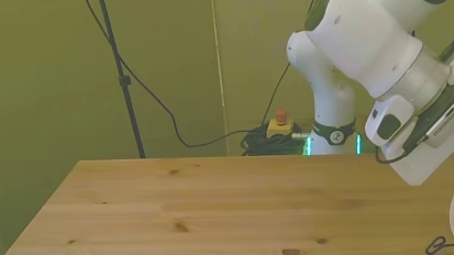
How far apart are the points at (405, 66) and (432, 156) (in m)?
0.13
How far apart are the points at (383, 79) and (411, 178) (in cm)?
14.2
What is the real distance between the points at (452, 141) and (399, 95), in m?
0.10
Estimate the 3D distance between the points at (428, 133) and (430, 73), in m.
0.08
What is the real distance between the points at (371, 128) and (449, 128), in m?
0.10
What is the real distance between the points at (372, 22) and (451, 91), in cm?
13.4
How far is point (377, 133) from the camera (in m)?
0.55
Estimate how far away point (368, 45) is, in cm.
49.9
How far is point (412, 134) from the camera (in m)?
0.56
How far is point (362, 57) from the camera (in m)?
0.51
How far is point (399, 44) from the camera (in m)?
0.51
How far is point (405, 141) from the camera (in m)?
0.56
